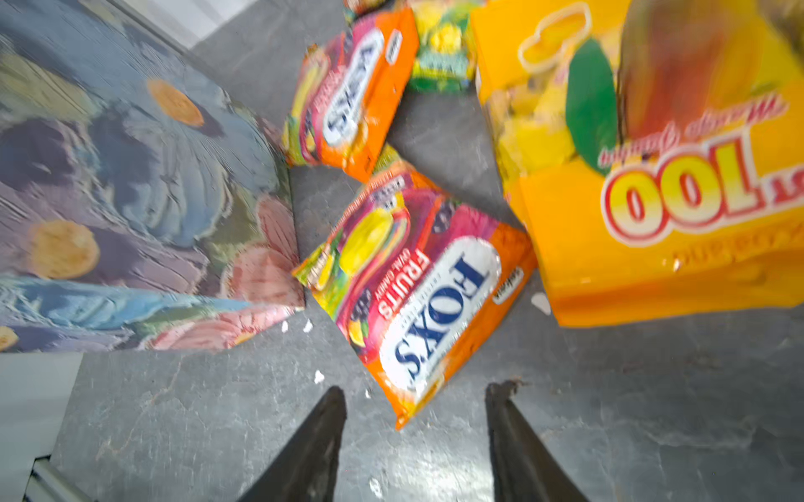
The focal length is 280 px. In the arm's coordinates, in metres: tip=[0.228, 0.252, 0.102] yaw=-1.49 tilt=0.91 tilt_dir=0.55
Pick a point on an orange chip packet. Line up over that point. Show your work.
Orange chip packet: at (417, 274)
Where the gripper would land: (488, 377)
Gap right in the picture ~ -0.029 m
Gap up in the picture ~ 0.056 m
Picture right, in the arm's axes = (cos(yaw), sin(yaw)) = (cos(-1.49), sin(-1.49)) = (0.081, -0.997)
Picture up, in the arm's axes = (-sin(yaw), cos(yaw)) = (0.997, 0.081)
Move = gap right * picture right + gap up * picture up = -0.029 * (0.081, -0.997) + 0.056 * (0.997, 0.081) = (0.053, 0.033) m
Target = tip + move = (0.228, 0.252) + (0.053, 0.033) = (0.281, 0.285) m
Length of the move = sqrt(0.053**2 + 0.033**2) = 0.062 m
Lined up before the move (within 0.02 m)? 0.062 >= 0.02, so no
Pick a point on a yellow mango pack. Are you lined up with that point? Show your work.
Yellow mango pack: at (643, 100)
Where the gripper would land: (488, 377)
Gap right in the picture ~ 0.088 m
Gap up in the picture ~ 0.108 m
Picture right, in the arm's axes = (cos(yaw), sin(yaw)) = (cos(-1.49), sin(-1.49)) = (0.081, -0.997)
Picture up, in the arm's axes = (-sin(yaw), cos(yaw)) = (0.997, 0.081)
Move = gap right * picture right + gap up * picture up = 0.088 * (0.081, -0.997) + 0.108 * (0.997, 0.081) = (0.115, -0.079) m
Target = tip + move = (0.228, 0.252) + (0.115, -0.079) = (0.343, 0.173) m
Length of the move = sqrt(0.115**2 + (-0.079)**2) = 0.140 m
Lined up (within 0.02 m)? 0.140 >= 0.02, so no
